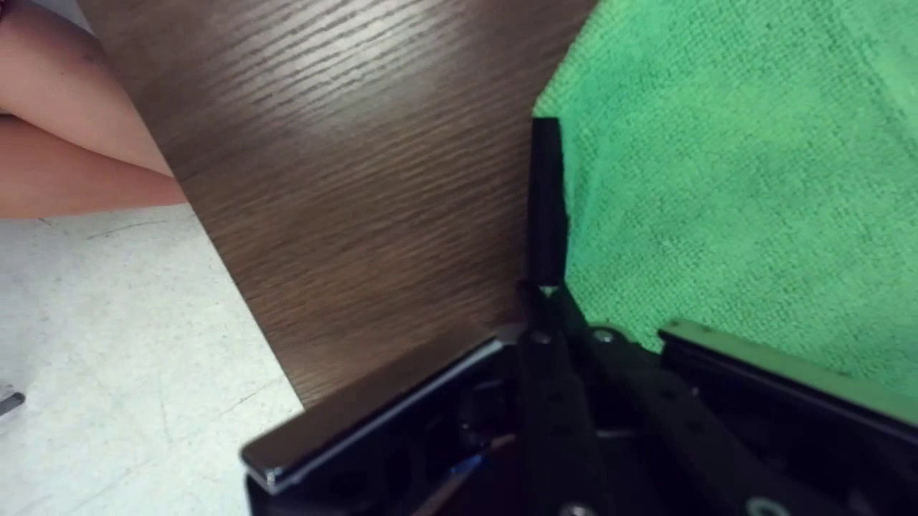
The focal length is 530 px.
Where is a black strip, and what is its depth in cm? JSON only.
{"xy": [547, 201], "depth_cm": 16.4}
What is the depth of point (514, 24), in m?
0.179
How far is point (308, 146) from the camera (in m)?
0.196
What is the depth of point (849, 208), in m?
0.185
